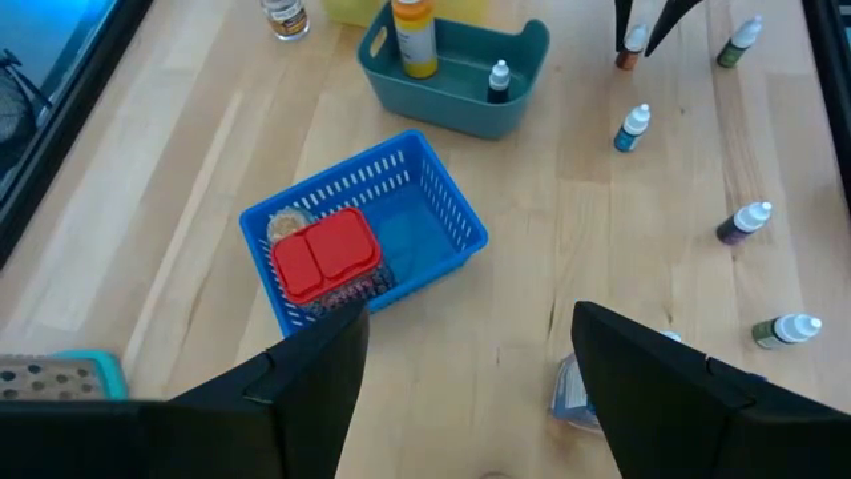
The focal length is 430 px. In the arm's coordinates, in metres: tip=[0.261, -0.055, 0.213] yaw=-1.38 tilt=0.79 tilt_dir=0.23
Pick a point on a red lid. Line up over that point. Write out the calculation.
Red lid: at (329, 253)
Going straight down, the gripper lands at: (456, 402)
Gap right in the picture ≈ -0.080 m
Gap up in the picture ≈ 0.081 m
Picture right, in the arm's axes = (cos(yaw), sin(yaw)) = (cos(-1.38), sin(-1.38)) = (0.190, -0.982)
Picture up, in the arm's axes = (-sin(yaw), cos(yaw)) = (0.982, 0.190)
Move = gap right × picture right + gap up × picture up = -0.080 × (0.190, -0.982) + 0.081 × (0.982, 0.190) = (0.064, 0.094) m
New position = tip + move = (0.261, -0.055) + (0.064, 0.094) = (0.325, 0.039) m
Length of the move = √(0.064² + 0.094²) = 0.114 m
Lined up already (within 0.02 m)? 0.114 ≥ 0.02, so no
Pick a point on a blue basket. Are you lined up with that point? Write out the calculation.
Blue basket: at (394, 181)
Going straight down, the gripper lands at: (456, 402)
Gap right in the picture ≈ -0.050 m
Gap up in the picture ≈ 0.175 m
Picture right, in the arm's axes = (cos(yaw), sin(yaw)) = (cos(-1.38), sin(-1.38)) = (0.190, -0.982)
Picture up, in the arm's axes = (-sin(yaw), cos(yaw)) = (0.982, 0.190)
Move = gap right × picture right + gap up × picture up = -0.050 × (0.190, -0.982) + 0.175 × (0.982, 0.190) = (0.162, 0.082) m
New position = tip + move = (0.261, -0.055) + (0.162, 0.082) = (0.423, 0.027) m
Length of the move = √(0.162² + 0.082²) = 0.182 m
Lined up (within 0.02 m)? 0.182 ≥ 0.02, so no
